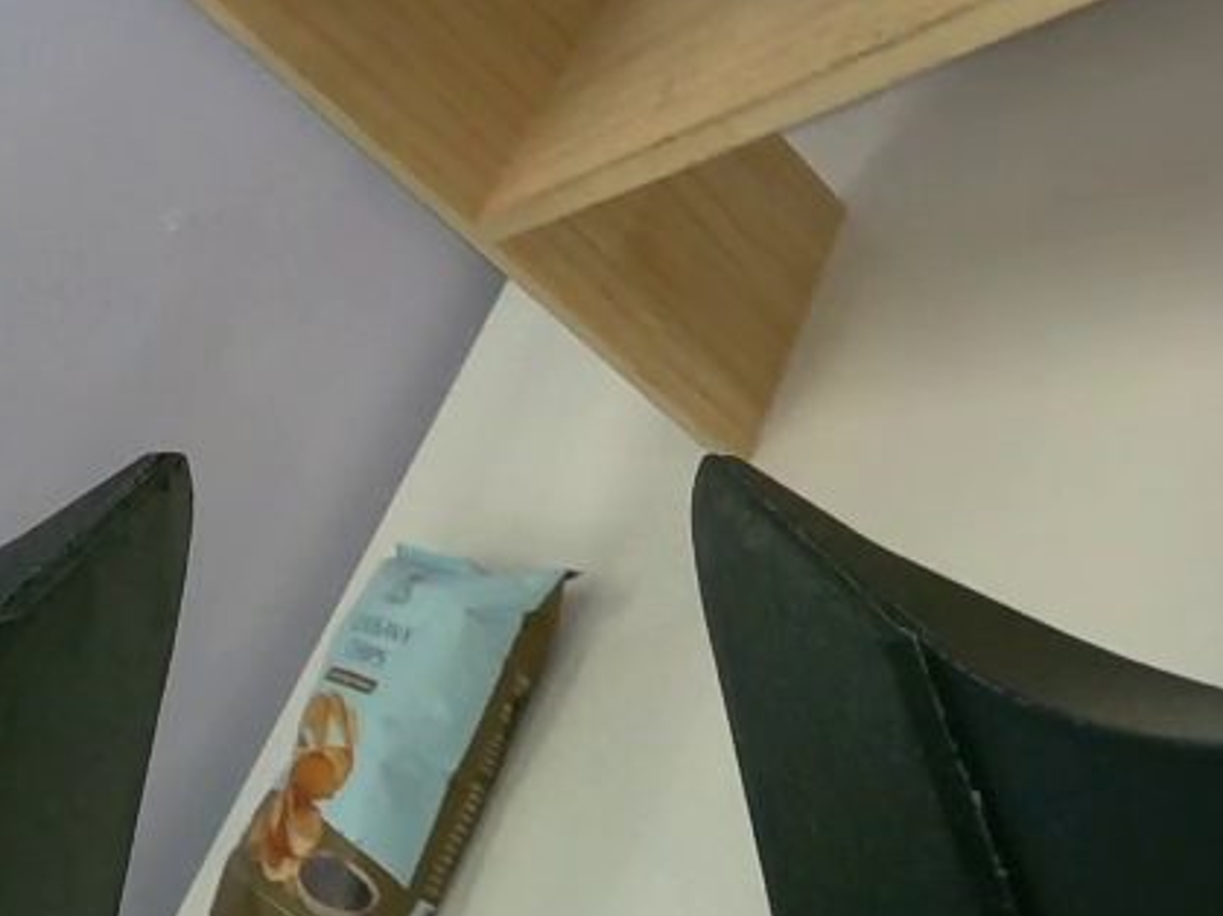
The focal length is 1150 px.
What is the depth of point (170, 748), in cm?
86.5
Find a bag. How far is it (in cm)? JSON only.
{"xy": [331, 891], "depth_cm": 57.4}
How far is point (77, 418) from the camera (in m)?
0.869
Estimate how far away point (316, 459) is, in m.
0.976
